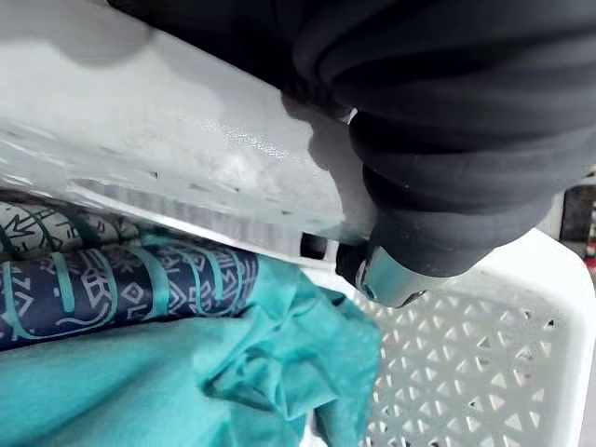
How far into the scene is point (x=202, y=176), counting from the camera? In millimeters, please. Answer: Point (x=202, y=176) sits about 65 millimeters away.
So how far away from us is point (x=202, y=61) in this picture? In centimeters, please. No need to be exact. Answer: 6 centimeters or so.
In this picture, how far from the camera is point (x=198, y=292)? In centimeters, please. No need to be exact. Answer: Maybe 11 centimeters.
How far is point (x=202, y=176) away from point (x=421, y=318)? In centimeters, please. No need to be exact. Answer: My estimate is 18 centimeters.
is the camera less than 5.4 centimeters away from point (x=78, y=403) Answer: no
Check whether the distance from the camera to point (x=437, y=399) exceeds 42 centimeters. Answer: no
